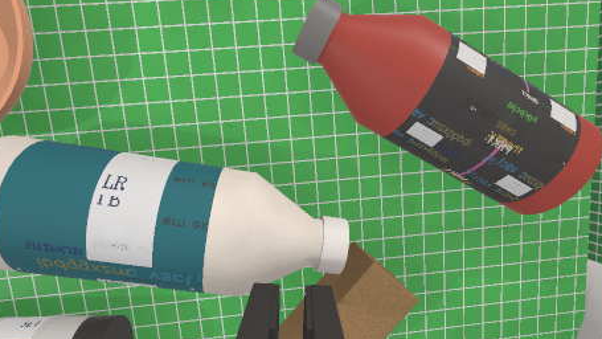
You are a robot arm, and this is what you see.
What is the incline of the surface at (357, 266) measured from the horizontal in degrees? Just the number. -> 90
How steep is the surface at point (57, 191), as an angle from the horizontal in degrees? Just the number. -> 26
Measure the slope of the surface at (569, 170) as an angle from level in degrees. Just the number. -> 11
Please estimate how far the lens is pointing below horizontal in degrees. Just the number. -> 84
